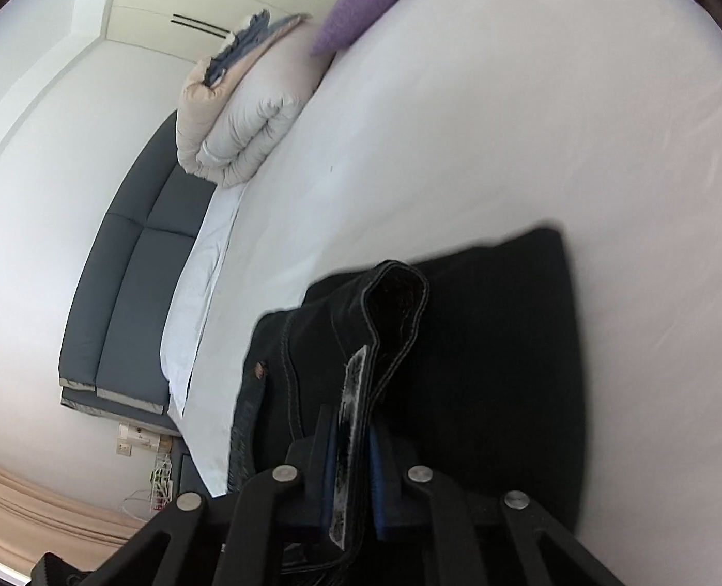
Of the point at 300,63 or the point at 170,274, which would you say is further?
the point at 170,274

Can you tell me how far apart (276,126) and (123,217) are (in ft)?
3.683

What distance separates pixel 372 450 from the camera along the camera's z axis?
0.288ft

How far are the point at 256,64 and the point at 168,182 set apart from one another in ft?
3.462

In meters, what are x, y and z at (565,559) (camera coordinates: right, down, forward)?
(0.047, 0.056, 0.040)

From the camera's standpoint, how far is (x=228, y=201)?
1341 millimetres

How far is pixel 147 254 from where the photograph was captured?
55.22 inches

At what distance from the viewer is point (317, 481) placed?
73mm

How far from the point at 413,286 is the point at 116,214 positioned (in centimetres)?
188.7

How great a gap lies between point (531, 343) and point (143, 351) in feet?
5.324

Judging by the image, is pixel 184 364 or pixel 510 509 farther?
pixel 184 364

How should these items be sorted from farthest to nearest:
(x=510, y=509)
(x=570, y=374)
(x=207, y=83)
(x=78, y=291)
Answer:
1. (x=78, y=291)
2. (x=207, y=83)
3. (x=570, y=374)
4. (x=510, y=509)

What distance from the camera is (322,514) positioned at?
6.3cm

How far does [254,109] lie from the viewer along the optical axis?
863 mm

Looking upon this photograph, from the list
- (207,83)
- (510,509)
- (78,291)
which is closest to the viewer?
(510,509)

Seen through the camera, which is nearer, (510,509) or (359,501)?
(510,509)

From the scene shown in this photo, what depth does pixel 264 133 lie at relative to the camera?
0.974m

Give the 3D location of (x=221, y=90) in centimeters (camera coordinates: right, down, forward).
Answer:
(-45.4, -70.1, 83.6)

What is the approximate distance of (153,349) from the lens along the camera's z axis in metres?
1.289

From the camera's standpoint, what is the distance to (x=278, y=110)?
0.863m

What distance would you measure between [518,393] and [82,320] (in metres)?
1.783

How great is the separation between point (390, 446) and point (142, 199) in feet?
6.372

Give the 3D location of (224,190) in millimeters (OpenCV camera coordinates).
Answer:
(-665, -525, 1418)
